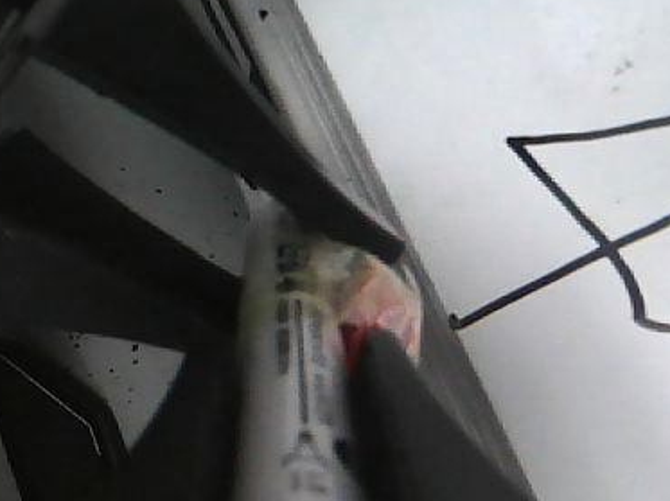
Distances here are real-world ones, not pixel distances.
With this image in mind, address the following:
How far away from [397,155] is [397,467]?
16.7cm

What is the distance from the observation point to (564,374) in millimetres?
228

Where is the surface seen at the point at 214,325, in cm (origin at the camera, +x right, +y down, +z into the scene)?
(-2.0, 1.2, 14.4)

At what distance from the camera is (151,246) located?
6.20 inches

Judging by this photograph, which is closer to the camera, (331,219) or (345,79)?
(331,219)

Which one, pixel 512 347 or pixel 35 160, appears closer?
pixel 35 160

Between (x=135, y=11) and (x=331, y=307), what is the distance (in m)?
0.050

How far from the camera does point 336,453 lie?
0.092 metres

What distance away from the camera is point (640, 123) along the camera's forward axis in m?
0.211

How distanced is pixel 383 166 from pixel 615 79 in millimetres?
67

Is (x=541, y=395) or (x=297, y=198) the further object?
(x=541, y=395)

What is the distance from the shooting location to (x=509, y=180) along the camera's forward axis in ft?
0.751

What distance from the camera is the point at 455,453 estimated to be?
0.087 meters

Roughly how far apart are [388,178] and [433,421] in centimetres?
16.0

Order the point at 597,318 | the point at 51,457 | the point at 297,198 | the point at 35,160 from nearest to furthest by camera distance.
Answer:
the point at 297,198
the point at 35,160
the point at 597,318
the point at 51,457

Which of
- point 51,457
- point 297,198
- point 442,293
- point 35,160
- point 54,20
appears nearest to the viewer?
point 54,20

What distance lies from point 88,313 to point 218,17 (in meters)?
0.163

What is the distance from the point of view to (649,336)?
216 millimetres

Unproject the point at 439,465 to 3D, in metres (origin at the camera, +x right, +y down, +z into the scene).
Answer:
(0.010, 0.020, 0.084)

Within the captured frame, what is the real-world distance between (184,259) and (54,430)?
89.3 centimetres

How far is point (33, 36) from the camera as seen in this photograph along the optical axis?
0.381ft

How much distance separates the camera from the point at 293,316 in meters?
0.117

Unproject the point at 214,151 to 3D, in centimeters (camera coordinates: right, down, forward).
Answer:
(-1.8, -1.5, 13.2)
